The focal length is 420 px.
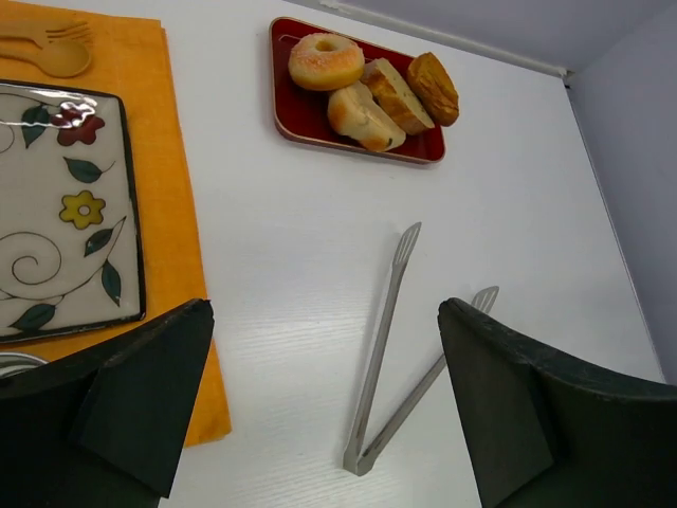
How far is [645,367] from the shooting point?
64.3cm

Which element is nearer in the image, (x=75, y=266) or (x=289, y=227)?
(x=75, y=266)

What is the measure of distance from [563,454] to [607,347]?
2.182 feet

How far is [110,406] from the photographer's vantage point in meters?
0.086

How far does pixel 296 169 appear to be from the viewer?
18.22 inches

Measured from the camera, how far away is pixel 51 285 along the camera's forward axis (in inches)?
12.43

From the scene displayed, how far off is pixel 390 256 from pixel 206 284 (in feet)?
0.692

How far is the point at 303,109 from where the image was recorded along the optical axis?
48.0 centimetres

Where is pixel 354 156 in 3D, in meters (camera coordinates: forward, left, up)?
(0.506, -0.016, 0.127)

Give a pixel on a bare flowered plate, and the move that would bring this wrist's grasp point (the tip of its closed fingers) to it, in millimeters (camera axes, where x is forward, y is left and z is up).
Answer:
(63,212), offset (185, 221, 55)

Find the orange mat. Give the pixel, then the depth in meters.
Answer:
(175,159), 0.396 meters

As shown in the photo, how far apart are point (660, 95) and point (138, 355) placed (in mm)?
899

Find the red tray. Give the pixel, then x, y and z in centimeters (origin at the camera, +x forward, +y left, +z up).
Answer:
(407, 151), at (53.7, -8.6, 14.0)

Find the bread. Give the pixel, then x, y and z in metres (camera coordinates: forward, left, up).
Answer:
[365, 116], at (0.451, -0.026, 0.156)

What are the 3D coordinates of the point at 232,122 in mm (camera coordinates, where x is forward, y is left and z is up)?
(444, 118, 148)

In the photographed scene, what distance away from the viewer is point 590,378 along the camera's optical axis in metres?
0.075

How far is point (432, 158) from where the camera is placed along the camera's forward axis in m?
0.545

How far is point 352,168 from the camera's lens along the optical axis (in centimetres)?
49.8

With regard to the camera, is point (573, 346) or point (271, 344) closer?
point (271, 344)

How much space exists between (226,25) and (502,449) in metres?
0.526

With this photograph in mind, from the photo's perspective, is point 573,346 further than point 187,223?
Yes
